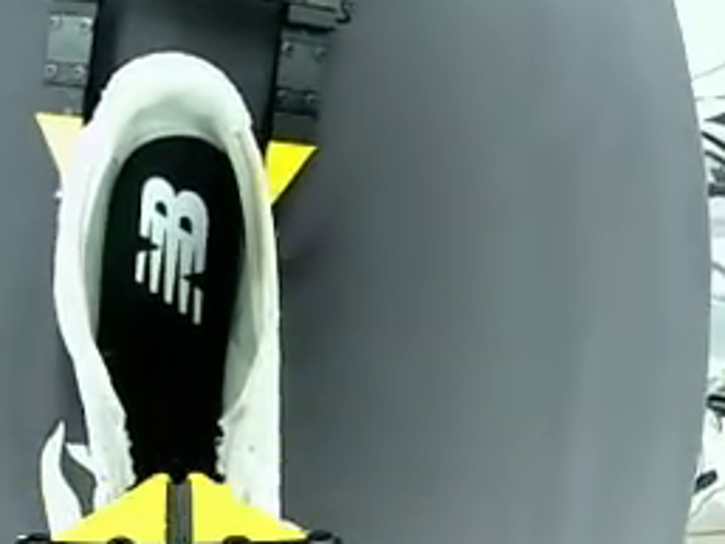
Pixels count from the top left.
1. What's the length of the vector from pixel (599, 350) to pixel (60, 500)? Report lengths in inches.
Best guess: 12.7 in.
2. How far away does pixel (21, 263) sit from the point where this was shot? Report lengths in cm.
I'd estimate 25.2 cm.
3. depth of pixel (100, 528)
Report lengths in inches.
Roughly 3.4 in from the viewpoint.
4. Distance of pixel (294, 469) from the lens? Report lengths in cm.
Its depth is about 29.5 cm.
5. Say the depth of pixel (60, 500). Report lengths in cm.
About 24.9 cm from the camera.
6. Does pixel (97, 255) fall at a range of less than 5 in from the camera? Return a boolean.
false
